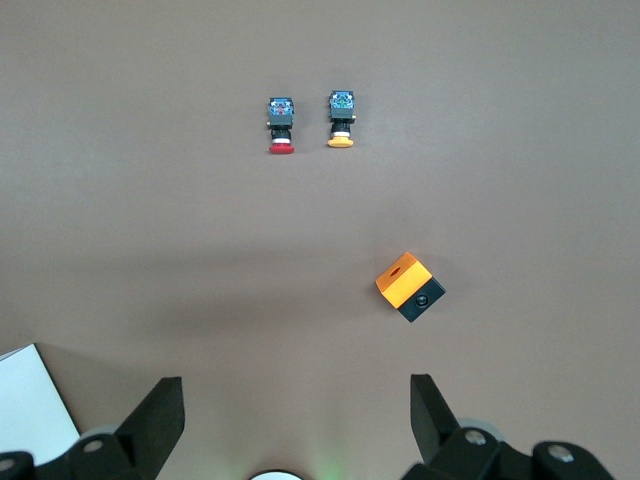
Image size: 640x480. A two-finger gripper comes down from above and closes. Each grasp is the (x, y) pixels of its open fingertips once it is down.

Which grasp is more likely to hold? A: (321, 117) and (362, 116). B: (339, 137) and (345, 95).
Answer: A

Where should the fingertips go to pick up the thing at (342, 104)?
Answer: [[324, 120], [361, 121]]

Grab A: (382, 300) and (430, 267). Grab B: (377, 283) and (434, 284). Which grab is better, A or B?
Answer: A

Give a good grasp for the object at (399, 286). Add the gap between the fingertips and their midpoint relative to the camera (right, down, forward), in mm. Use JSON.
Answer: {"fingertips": [[388, 306], [432, 267]], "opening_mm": 90, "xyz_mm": [134, 70, 592]}

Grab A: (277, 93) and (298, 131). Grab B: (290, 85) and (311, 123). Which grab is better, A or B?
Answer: A

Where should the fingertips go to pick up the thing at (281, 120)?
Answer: [[261, 127], [300, 127]]

